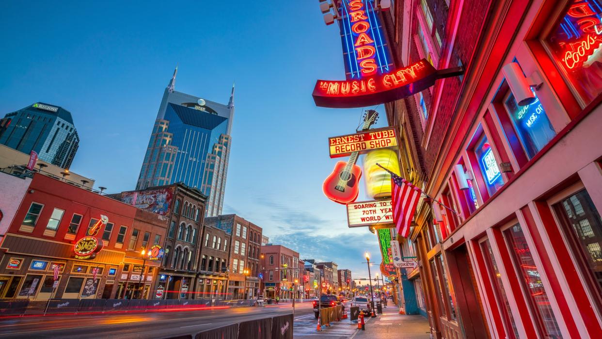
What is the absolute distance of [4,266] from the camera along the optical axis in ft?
65.0

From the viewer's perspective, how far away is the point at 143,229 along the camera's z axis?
32.8 m

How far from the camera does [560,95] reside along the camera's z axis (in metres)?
2.80

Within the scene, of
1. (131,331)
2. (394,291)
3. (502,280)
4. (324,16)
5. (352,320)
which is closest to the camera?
(502,280)

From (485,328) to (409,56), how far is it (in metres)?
9.40

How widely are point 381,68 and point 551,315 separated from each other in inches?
408

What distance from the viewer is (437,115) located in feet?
24.1

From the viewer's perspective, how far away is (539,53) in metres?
3.09

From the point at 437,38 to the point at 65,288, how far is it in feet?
110

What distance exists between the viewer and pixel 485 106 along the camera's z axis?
455cm

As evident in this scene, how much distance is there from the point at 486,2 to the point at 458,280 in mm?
7232

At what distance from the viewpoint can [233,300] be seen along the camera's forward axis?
4750 centimetres

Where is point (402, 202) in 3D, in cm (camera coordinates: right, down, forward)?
(332, 108, 838)

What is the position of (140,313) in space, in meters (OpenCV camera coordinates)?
(-14.31, 12.82, 22.83)

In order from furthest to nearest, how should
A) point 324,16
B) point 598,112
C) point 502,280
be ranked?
point 324,16 → point 502,280 → point 598,112

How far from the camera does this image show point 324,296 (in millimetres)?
28844

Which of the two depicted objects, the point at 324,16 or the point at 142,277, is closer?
the point at 324,16

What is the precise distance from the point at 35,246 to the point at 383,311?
3721 centimetres

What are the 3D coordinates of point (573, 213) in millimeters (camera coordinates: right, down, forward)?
(3118, 499, 2932)

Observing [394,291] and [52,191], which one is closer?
[52,191]

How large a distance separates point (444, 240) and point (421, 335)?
6346 mm

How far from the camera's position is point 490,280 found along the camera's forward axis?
5.60 metres
